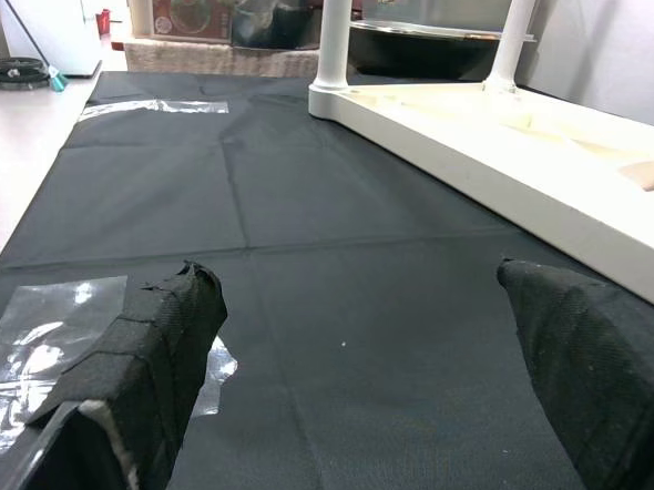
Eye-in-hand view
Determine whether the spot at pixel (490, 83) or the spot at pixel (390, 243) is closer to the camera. the spot at pixel (390, 243)
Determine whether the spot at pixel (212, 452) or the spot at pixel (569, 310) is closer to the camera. the spot at pixel (569, 310)
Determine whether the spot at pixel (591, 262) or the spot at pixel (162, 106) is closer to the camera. the spot at pixel (591, 262)
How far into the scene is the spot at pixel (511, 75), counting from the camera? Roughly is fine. approx. 76 cm
